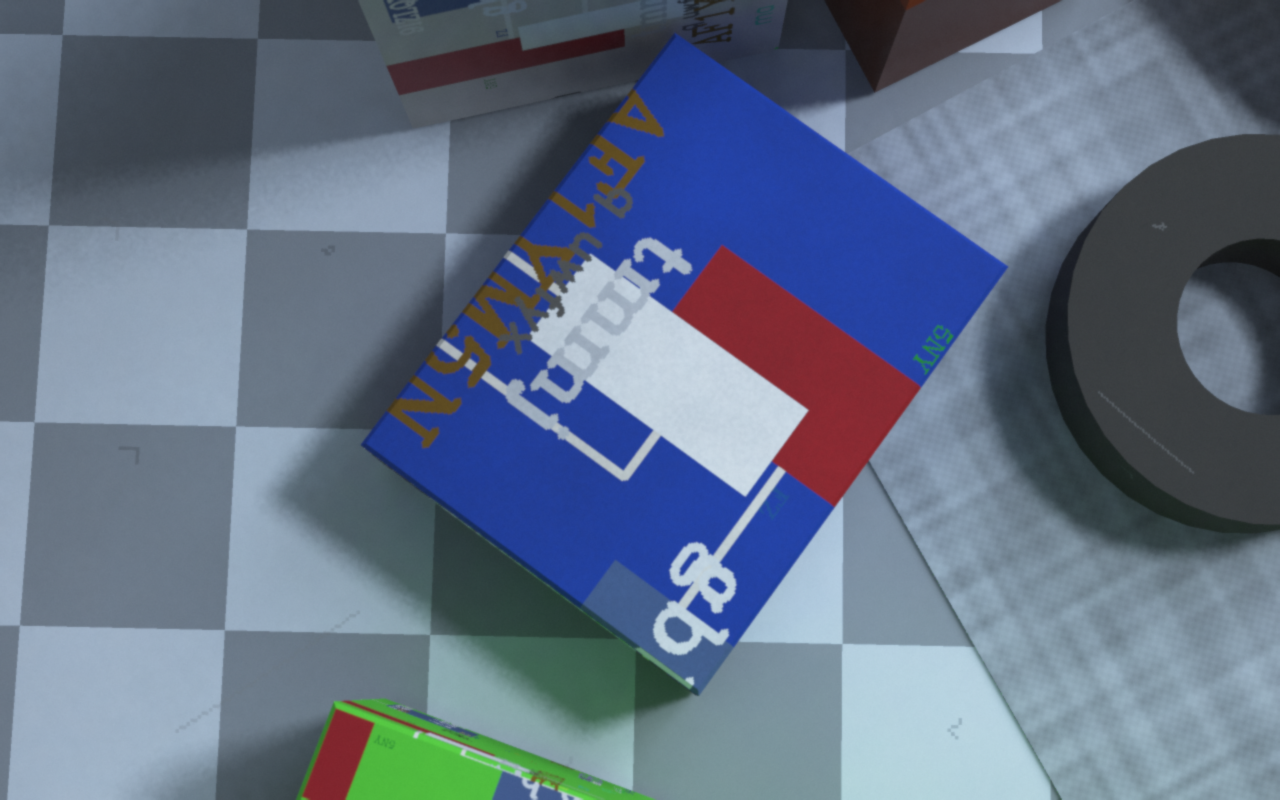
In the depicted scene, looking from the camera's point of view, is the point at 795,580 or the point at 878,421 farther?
the point at 795,580

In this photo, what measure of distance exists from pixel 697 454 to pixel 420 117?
8.8cm

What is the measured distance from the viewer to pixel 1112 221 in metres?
0.332

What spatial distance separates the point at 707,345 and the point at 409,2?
76mm

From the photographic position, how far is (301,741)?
1.110 ft

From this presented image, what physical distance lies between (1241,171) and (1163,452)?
53mm

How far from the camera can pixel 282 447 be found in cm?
34.7

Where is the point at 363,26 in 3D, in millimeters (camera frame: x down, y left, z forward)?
(-72, 54, 359)

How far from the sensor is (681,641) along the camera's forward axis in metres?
0.311

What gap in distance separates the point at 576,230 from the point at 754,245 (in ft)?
0.102

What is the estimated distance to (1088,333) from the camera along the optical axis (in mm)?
329

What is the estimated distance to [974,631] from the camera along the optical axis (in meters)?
0.340

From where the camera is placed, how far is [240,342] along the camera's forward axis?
1.147ft

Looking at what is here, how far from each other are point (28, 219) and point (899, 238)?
16.5 centimetres

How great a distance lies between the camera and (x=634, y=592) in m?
0.312

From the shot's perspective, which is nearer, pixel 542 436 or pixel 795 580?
pixel 542 436

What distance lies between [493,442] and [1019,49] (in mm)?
130

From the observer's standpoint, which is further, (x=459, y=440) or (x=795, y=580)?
(x=795, y=580)

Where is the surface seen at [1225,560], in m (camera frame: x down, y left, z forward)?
(0.030, -0.108, 0.342)

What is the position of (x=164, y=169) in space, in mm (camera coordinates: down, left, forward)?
(-44, 91, 355)

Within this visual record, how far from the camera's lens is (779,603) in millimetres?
342
